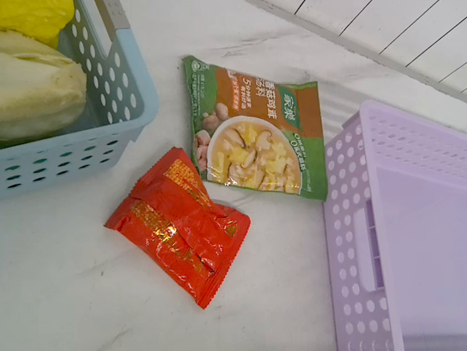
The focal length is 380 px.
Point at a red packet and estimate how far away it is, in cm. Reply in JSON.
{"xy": [187, 231], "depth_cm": 29.4}
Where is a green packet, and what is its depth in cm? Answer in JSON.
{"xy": [258, 134], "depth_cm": 36.7}
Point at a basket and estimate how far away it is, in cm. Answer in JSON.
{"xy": [453, 264], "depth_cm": 46.5}
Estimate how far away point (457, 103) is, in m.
0.602
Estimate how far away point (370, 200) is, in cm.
31.7
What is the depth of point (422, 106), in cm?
55.4
